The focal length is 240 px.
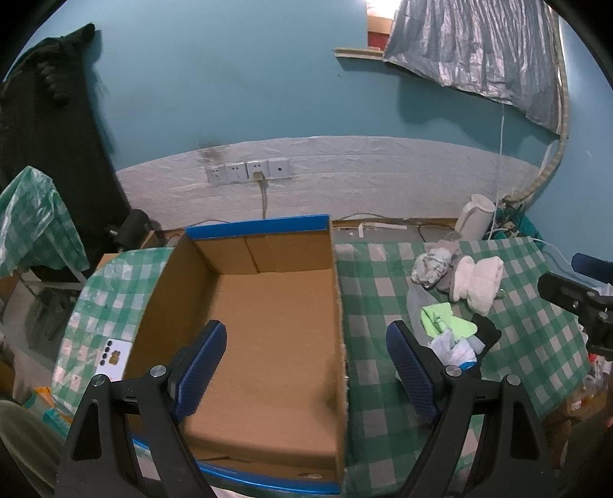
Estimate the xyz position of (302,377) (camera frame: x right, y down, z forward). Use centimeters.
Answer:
(-0.3, 15.4, 27.6)

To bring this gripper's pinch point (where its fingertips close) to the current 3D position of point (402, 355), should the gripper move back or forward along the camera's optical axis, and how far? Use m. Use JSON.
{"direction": "back", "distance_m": 0.038}

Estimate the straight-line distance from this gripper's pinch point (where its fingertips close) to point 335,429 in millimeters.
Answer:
197

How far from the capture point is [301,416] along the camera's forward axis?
24.0 cm

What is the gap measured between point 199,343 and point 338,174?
2.870 ft

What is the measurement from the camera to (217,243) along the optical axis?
35.4cm

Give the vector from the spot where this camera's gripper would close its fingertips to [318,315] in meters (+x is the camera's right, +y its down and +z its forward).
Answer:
(0.020, 0.049, 0.206)

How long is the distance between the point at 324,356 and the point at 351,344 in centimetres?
3.9

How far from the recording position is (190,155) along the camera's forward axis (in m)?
0.792

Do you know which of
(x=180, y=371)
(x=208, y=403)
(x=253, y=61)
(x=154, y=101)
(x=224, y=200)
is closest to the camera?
(x=180, y=371)

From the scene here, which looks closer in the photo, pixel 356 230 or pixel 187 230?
pixel 187 230

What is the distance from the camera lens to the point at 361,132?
735 millimetres

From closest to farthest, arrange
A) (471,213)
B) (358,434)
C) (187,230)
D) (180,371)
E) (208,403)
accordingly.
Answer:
(180,371) → (358,434) → (208,403) → (187,230) → (471,213)

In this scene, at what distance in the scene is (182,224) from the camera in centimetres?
104.7

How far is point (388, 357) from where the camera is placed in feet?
0.954

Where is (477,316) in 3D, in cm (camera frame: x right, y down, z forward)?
(29.3, 9.9, 31.2)

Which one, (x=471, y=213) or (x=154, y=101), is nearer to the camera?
(x=154, y=101)

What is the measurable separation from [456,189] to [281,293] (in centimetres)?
95.3

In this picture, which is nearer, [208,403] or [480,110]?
[208,403]

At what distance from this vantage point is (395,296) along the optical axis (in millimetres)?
364

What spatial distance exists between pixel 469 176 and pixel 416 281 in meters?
0.818

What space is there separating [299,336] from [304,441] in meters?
0.147

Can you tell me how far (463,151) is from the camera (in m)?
0.734

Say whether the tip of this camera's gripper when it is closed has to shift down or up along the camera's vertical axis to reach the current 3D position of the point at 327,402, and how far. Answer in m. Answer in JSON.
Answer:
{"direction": "down", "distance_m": 0.142}

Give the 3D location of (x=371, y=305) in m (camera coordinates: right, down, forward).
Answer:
(0.103, 0.073, 0.348)

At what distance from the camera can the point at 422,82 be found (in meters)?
0.565

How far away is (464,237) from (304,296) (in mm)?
853
